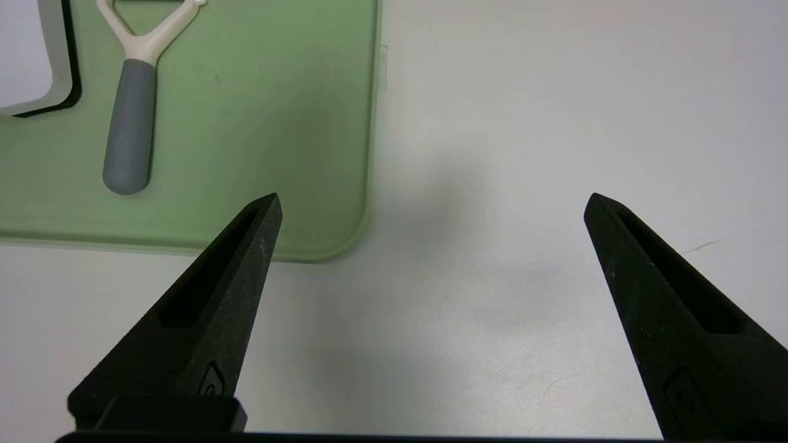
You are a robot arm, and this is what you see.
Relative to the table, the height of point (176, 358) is 18cm.
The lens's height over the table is 25cm.
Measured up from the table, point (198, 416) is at 19cm.
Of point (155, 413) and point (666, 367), point (666, 367) is lower.
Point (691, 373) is 17cm above the table.
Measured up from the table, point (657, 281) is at 16cm.
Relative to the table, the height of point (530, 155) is 0cm.
